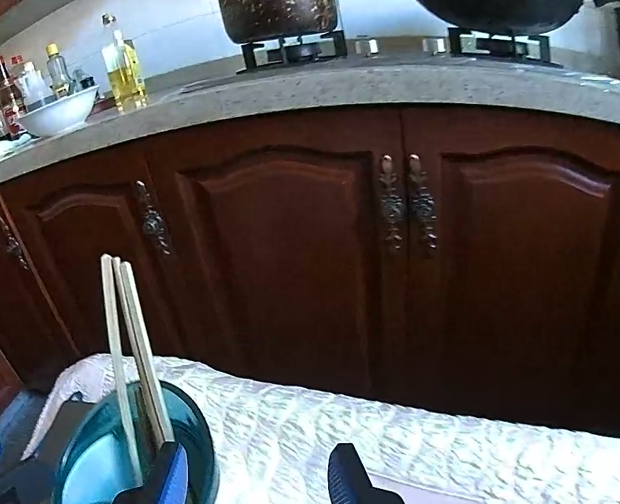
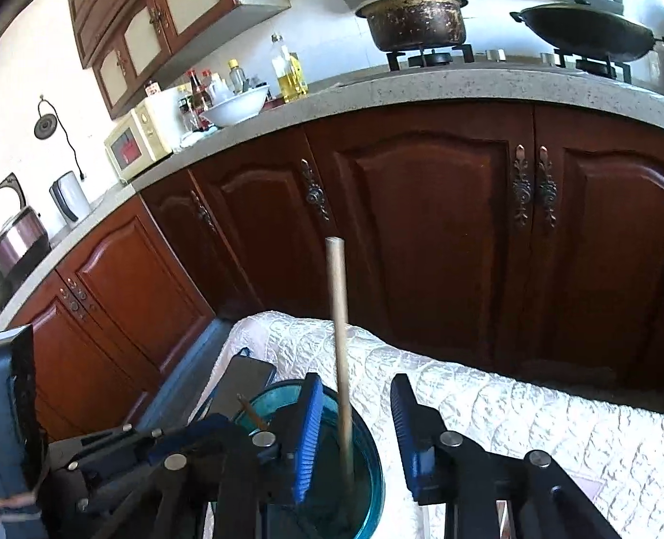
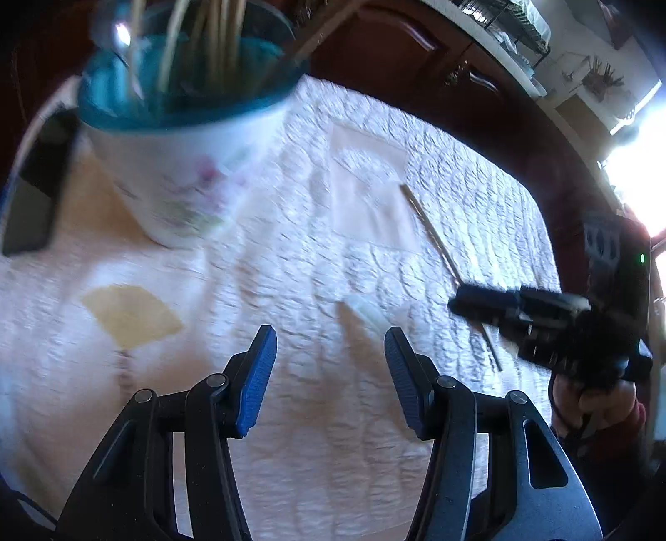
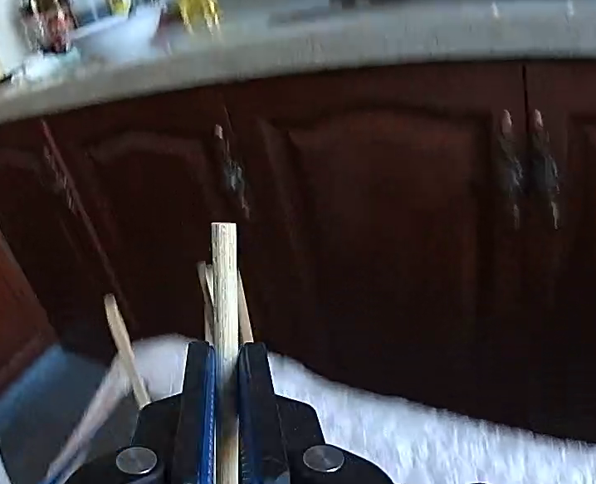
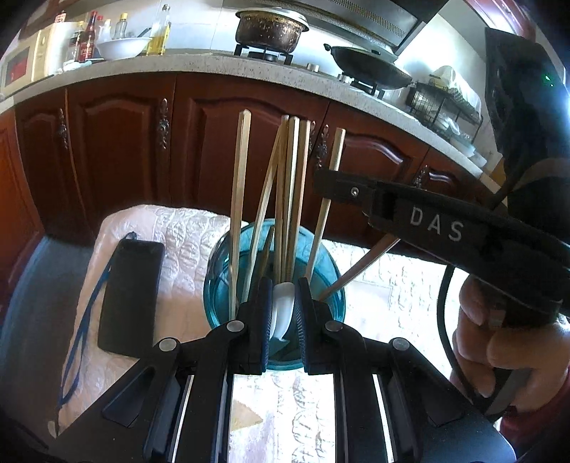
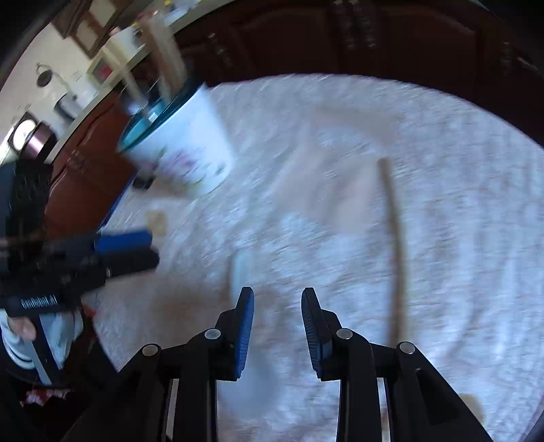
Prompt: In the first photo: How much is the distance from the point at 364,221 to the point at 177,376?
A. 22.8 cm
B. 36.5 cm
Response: B

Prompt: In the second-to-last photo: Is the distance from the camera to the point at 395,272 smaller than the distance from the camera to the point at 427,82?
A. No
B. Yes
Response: B

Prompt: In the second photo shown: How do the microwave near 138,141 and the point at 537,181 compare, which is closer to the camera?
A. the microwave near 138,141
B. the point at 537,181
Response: B

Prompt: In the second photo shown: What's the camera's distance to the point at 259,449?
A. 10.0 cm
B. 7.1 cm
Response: B

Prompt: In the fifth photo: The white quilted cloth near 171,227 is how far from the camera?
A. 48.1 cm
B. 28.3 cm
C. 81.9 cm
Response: B

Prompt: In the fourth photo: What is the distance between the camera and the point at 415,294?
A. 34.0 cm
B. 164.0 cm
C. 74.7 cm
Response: C

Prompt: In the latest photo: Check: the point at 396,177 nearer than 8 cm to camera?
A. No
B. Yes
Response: A

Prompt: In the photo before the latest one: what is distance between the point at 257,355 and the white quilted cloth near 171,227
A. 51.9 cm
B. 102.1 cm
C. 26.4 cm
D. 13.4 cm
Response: C

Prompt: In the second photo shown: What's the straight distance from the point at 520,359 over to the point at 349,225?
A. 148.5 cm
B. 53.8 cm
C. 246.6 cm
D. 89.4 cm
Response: B

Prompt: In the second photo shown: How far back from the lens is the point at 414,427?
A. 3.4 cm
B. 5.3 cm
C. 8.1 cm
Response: C

